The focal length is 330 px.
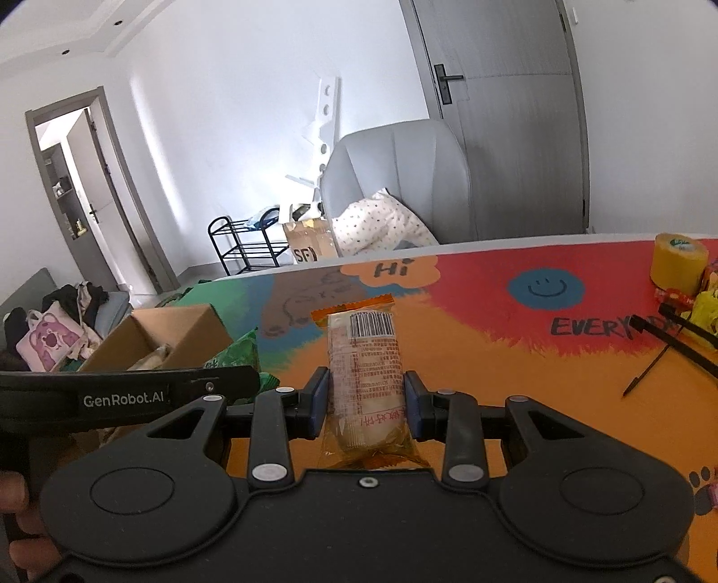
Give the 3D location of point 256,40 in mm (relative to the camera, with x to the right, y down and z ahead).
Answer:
(-709, -1616, 1571)

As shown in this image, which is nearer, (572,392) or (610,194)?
(572,392)

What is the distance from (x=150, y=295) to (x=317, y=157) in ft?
7.137

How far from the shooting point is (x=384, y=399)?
13.0 centimetres

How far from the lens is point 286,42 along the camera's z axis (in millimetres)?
1552

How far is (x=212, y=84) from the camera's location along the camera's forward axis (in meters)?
1.800

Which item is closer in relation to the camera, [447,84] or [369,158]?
[369,158]

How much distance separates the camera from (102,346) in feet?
0.991

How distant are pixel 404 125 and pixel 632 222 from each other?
1.025 meters

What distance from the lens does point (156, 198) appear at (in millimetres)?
2428

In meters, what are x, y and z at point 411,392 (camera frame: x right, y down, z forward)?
(0.015, 0.035, 0.117)

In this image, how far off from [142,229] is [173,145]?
2.605ft

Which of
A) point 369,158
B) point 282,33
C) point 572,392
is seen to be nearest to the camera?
point 572,392

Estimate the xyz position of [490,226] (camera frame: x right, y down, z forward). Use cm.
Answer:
(73.9, -42.6, 192.5)

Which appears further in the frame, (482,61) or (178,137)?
(178,137)

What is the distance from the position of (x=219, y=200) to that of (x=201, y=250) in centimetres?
58.6

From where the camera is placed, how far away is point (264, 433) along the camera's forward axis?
7.1 centimetres

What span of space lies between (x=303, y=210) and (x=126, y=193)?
1798 mm

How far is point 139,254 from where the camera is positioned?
256.2cm

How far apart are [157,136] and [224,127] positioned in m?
0.762

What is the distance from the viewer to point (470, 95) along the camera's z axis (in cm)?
151.5

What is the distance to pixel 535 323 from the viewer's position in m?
0.321

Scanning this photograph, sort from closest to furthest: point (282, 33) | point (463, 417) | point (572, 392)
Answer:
point (463, 417)
point (572, 392)
point (282, 33)
